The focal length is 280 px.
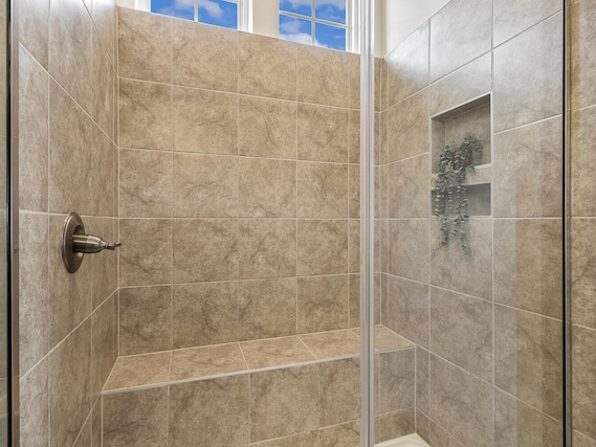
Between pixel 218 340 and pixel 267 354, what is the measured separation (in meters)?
0.29

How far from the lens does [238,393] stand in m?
1.19

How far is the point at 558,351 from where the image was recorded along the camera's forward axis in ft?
2.21

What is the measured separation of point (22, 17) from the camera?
50 cm

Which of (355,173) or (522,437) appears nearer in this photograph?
(522,437)

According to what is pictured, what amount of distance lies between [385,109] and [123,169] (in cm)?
126

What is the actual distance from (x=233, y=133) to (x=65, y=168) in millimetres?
903

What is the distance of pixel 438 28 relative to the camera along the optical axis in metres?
0.66

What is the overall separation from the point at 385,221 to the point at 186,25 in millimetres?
1486

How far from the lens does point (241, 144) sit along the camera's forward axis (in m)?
1.52

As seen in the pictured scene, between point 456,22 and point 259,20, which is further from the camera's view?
point 259,20

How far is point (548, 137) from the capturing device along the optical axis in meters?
0.68

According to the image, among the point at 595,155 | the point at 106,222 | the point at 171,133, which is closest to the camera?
the point at 595,155

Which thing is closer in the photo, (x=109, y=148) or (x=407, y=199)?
(x=407, y=199)

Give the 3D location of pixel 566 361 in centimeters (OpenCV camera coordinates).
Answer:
(63, 33, 67)

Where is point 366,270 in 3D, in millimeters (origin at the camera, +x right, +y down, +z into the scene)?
(160, 112, 665)

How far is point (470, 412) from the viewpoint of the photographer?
2.19 feet

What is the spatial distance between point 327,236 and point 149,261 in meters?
0.98

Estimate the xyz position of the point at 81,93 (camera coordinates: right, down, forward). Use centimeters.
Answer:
(-66, -39, 82)

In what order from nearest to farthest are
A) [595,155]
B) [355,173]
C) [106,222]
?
[595,155], [106,222], [355,173]

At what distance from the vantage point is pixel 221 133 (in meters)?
1.48

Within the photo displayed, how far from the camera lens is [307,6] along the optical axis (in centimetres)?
170

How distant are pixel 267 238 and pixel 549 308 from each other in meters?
1.19
